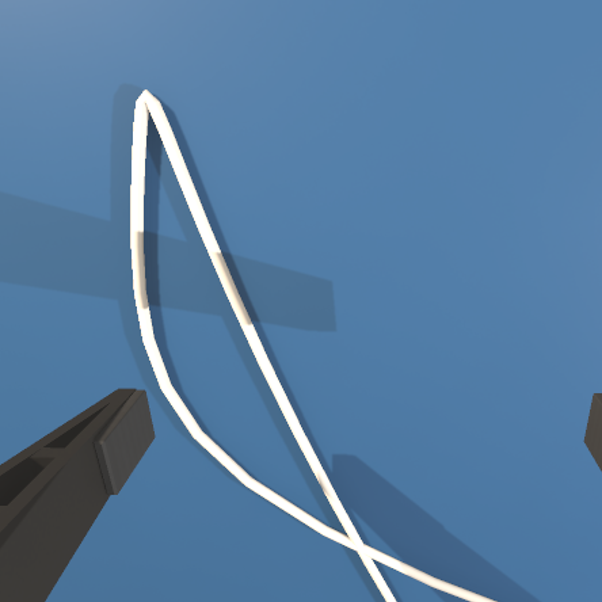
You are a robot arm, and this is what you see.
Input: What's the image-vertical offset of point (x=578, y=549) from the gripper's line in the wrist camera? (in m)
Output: For the arm to point straight at point (x=578, y=549), its up/down shift in the gripper's own frame is 0.076m down.
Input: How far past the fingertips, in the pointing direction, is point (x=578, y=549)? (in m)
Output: In the pointing direction, the distance still to close between the jaws and point (x=578, y=549) is 0.032m.
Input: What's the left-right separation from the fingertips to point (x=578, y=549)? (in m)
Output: To be in line with point (x=578, y=549), the fingertips should slide 0.074m to the right.
